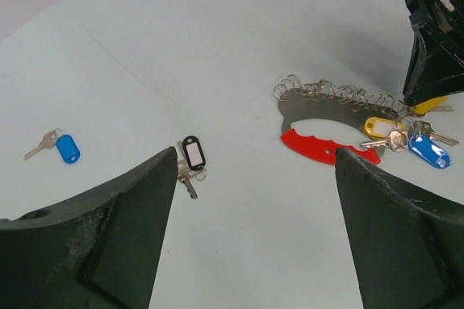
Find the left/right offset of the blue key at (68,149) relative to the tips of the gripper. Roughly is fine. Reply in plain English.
To line the gripper up with the blue key at (68,149), it needs to move 25 centimetres left.

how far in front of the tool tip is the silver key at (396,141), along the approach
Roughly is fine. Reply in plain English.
The approach-axis offset between the TCP and the silver key at (396,141) is 13 centimetres.

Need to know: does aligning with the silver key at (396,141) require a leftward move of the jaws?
No.

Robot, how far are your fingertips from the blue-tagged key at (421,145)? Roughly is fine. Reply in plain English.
Measured from the fingertips, the blue-tagged key at (421,145) is 28 centimetres away.

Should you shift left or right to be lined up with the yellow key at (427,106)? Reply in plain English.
With respect to the fingers, the yellow key at (427,106) is located on the right.

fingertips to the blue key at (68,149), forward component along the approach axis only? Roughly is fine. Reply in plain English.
Projected onto the approach axis, the distance from the fingertips to the blue key at (68,149) comes to 16 centimetres.

